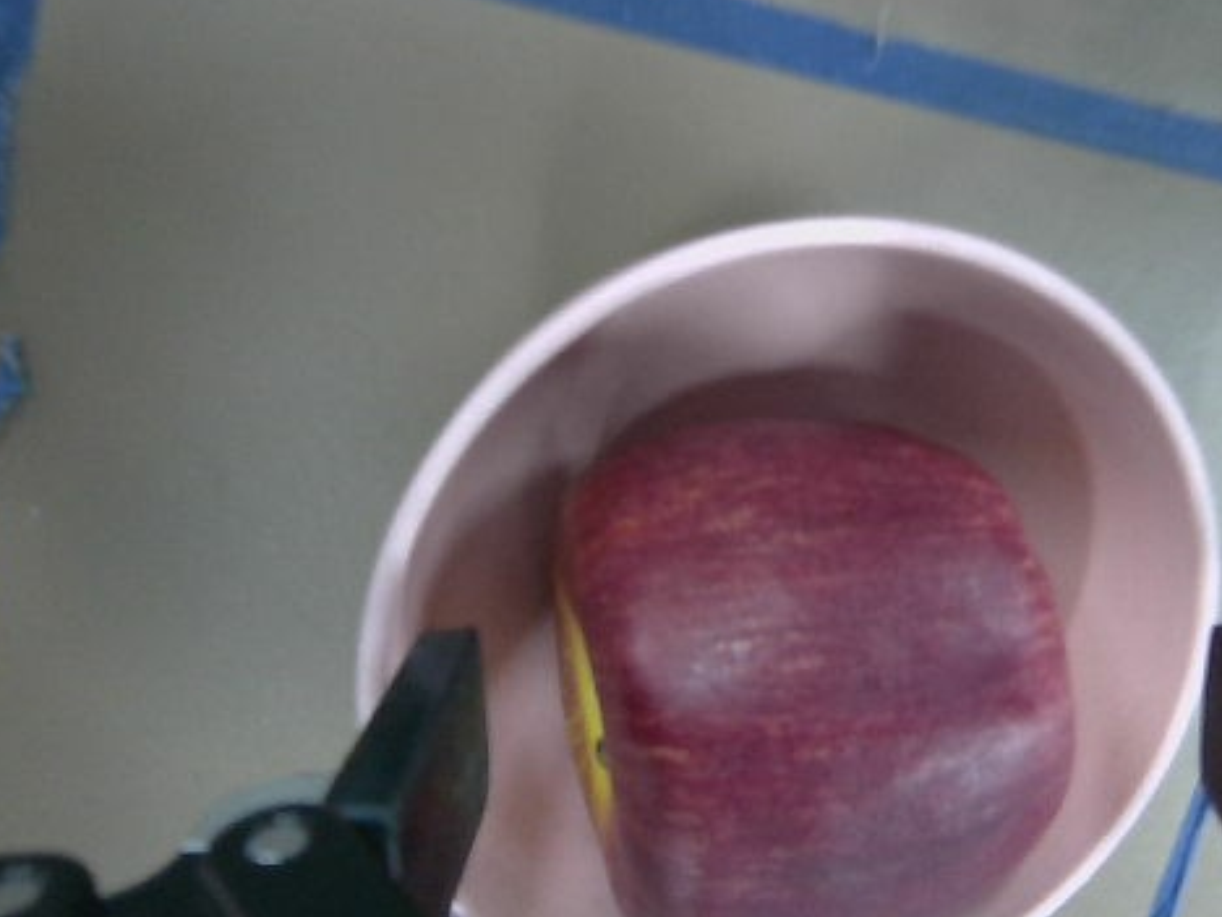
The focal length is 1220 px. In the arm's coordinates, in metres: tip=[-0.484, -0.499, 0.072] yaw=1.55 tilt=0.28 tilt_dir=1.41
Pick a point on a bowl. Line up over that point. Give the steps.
Bowl: at (1006, 380)
Spot straight below the gripper: (840, 667)
Error right in the image ≈ 0.036 m
Error up in the image ≈ 0.029 m
Image right, in the arm's axes = (cos(yaw), sin(yaw)) = (cos(1.55), sin(1.55)) = (0.021, 1.000)
Image up, in the arm's axes = (-sin(yaw), cos(yaw)) = (-1.000, 0.021)
Move = error right × image right + error up × image up = 0.036 × (0.021, 1.000) + 0.029 × (-1.000, 0.021) = (-0.028, 0.037) m
Goal = tip + move = (-0.484, -0.499) + (-0.028, 0.037) = (-0.512, -0.462) m
Length of the move = √((-0.028)² + 0.037²) = 0.046 m
Already lined up (within 0.02 m)? 0.046 ≥ 0.02, so no
